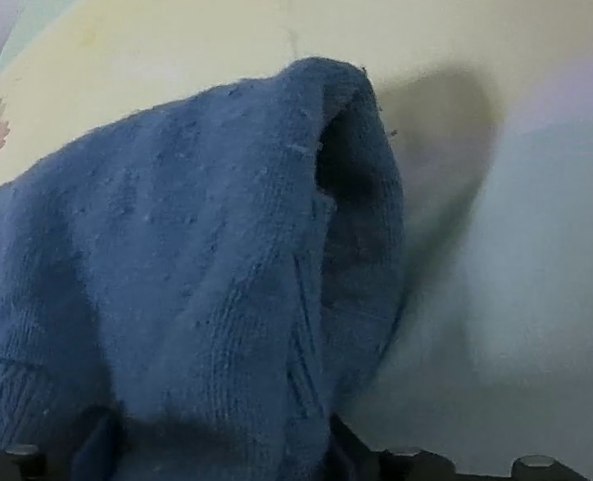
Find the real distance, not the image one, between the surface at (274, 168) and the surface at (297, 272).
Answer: Around 2.2 centimetres.
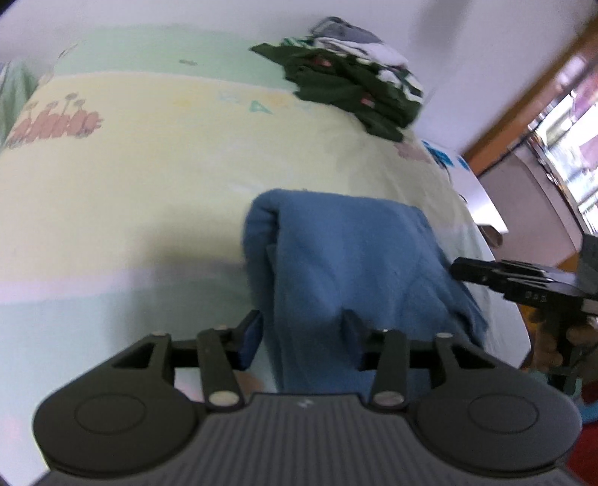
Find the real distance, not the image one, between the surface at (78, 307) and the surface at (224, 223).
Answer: Around 14.3 centimetres.
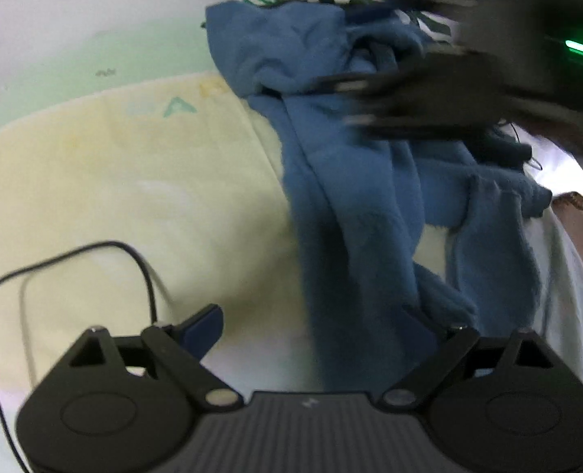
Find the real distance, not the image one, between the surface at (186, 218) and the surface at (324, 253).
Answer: Around 9.2 centimetres.
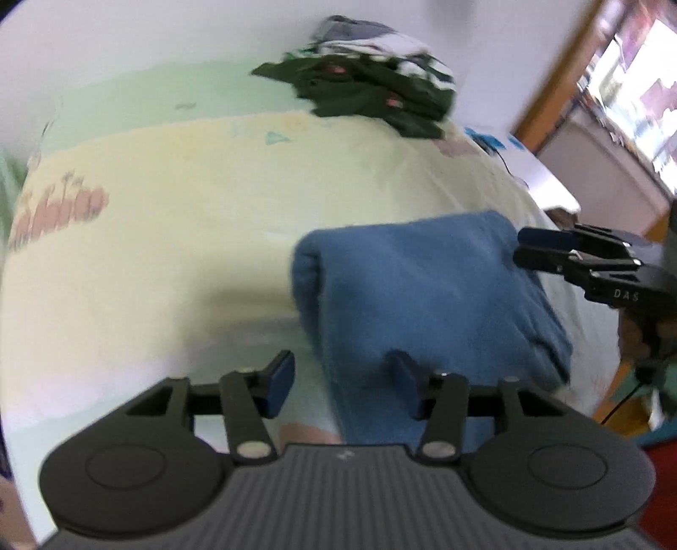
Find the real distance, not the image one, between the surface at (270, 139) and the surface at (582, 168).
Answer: Around 236.2 centimetres.
